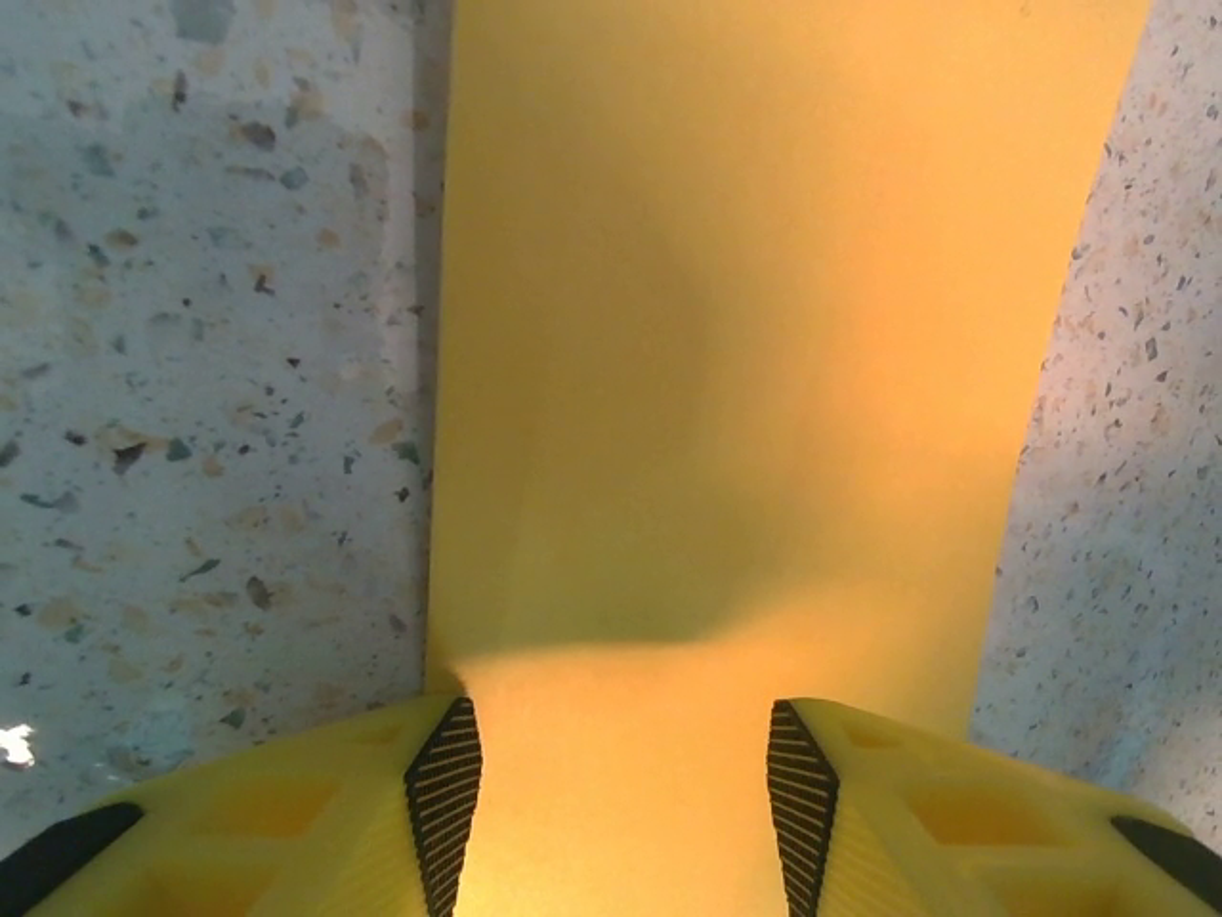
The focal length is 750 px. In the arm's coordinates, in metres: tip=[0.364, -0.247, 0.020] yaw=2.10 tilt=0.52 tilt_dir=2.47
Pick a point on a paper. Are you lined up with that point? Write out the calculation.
Paper: pixel (764, 344)
Where the gripper would land: (590, 693)
Offset right in the image ~ 0.025 m
Offset up in the image ~ 0.045 m
Image right, in the arm's axes = (cos(yaw), sin(yaw)) = (cos(2.10), sin(2.10)) = (-0.505, 0.863)
Image up, in the arm's axes = (-sin(yaw), cos(yaw)) = (-0.863, -0.505)
Move = offset right * image right + offset up * image up = 0.025 * (-0.505, 0.863) + 0.045 * (-0.863, -0.505) = (-0.051, -0.001) m
Goal = tip + move = (0.364, -0.247) + (-0.051, -0.001) = (0.313, -0.248) m
Distance to move = sqrt((-0.051)**2 + (-0.001)**2) = 0.051 m
Lined up (within 0.02 m)? 0.051 >= 0.02, so no
